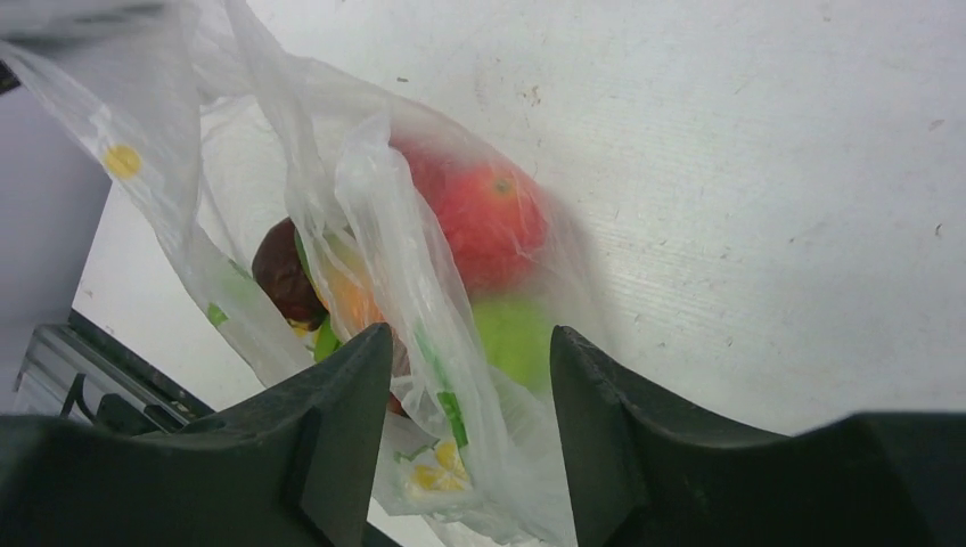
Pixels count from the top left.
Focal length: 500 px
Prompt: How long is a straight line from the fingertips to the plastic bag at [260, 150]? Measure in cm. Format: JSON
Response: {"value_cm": 43}

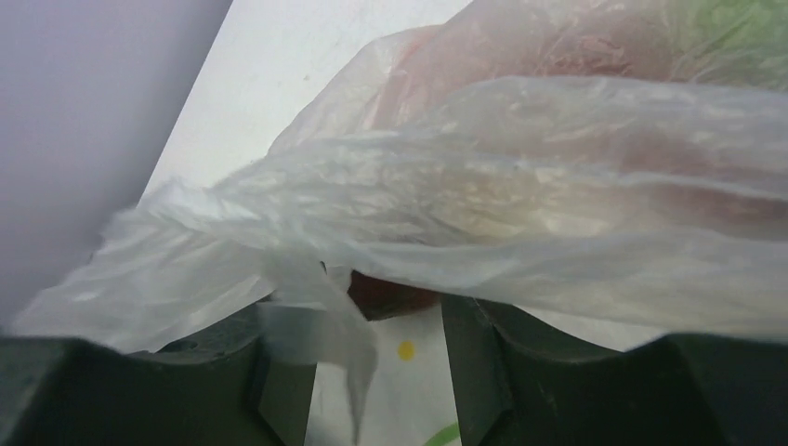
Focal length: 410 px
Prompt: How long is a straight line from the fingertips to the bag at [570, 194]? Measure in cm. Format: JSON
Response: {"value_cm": 9}

